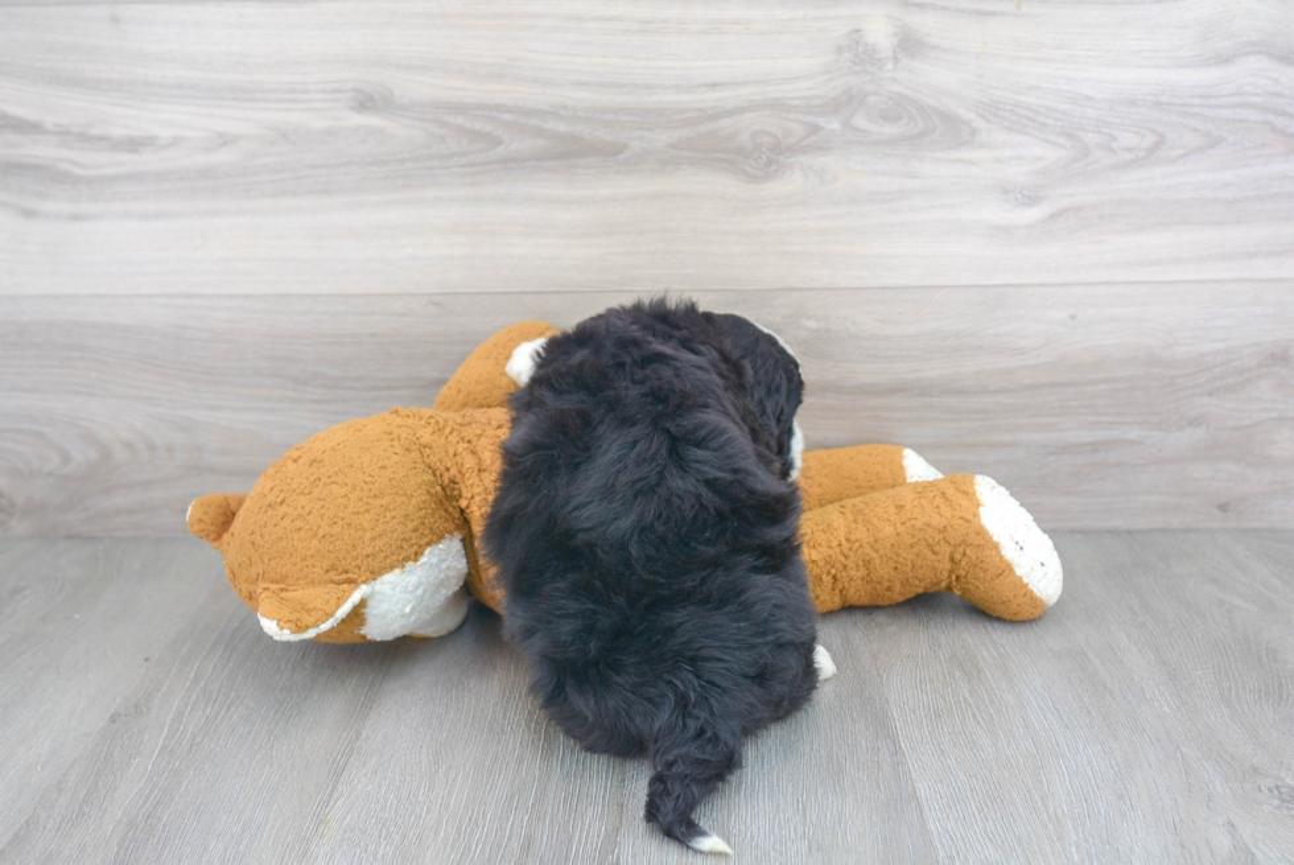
Q: Tell me how far into the scene the surface at column 781, row 93 sits, measured from the camera. (in inches) Leave out the unit.
A: 33.5
Q: Tell me how far into the scene the plush toy sits, measured from the camera. (in inches) Leave out the unit.
A: 29.3
Q: Tell me how far into the scene the black puppy sits, measured from the camera. (in inches) Leave out the unit.
A: 25.3
Q: Tell me how far into the scene the surface at column 1091, row 391 sits, measured from the camera. (in inches) Leave out the unit.
A: 35.9
